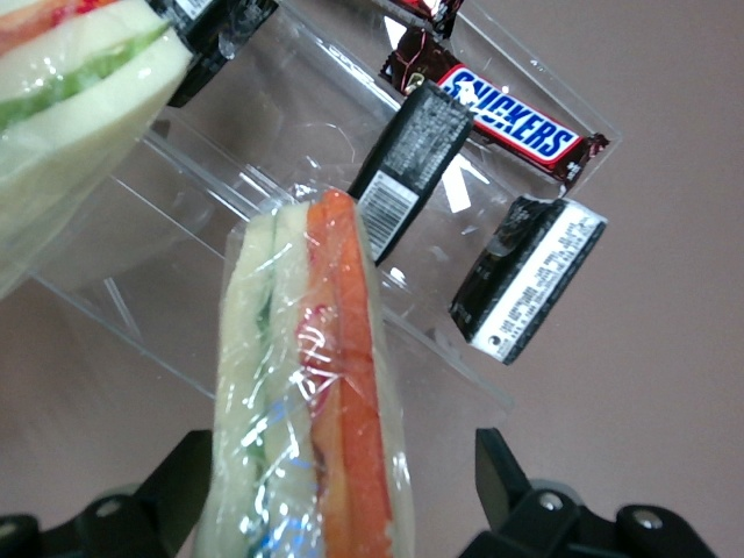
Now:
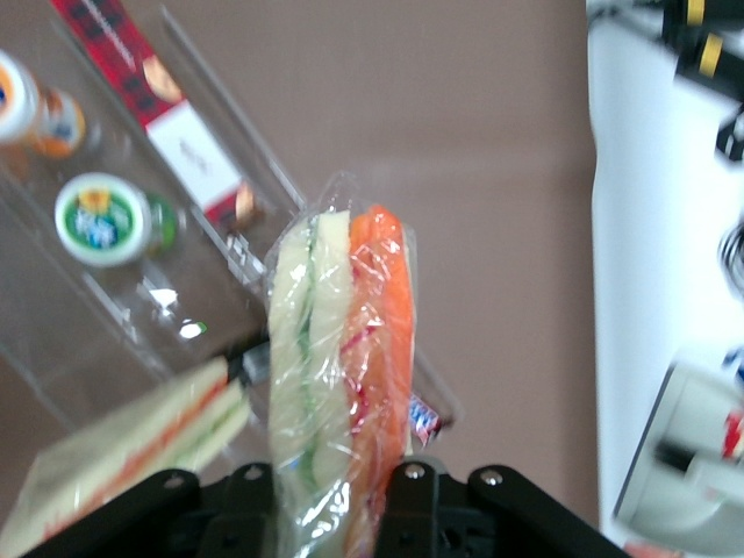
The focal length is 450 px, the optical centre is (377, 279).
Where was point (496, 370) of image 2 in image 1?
[661, 58]
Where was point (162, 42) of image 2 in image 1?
out of view
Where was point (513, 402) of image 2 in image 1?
[700, 110]
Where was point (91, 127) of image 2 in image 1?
out of view
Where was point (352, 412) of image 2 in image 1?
moved
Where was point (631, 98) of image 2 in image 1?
out of view
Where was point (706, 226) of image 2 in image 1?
out of view
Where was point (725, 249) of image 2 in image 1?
out of view
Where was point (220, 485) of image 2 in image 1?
on the gripper
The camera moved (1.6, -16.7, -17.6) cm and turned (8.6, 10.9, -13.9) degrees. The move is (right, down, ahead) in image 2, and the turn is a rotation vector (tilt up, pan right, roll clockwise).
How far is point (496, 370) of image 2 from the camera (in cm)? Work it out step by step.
Same point in image 1: (661, 58)
Lens distortion: small
Corrected for the turn = (661, 58) rotated by (-8.6, -10.9, 13.9) degrees = (573, 206)
Shift in y = 206 - 370 = -164 px
Pixels from centre = 206 - 279 = -73 px
Depth = (focal length * move down - pixels from centre * move ahead) / shift = (450 * (-16.7) - (-73) * (-17.6)) / (-164) = (-7515 - 1284.8) / (-164) = -8799.8 / (-164) = 53.7 cm
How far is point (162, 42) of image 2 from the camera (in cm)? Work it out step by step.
Same point in image 1: out of view, so can't triangulate
Depth: about 44.2 cm
